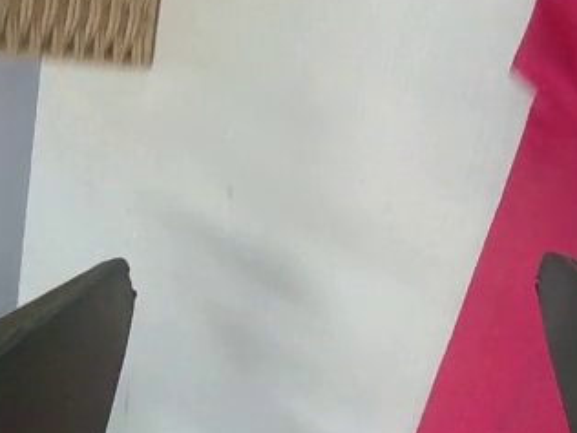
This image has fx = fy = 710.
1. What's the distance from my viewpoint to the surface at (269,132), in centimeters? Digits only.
46.3
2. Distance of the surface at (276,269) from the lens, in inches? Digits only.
18.3
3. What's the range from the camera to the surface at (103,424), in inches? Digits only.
5.4
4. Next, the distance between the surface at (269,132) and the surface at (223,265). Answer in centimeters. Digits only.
10.2
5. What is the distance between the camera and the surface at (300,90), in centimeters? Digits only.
44.2
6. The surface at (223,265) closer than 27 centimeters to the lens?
no
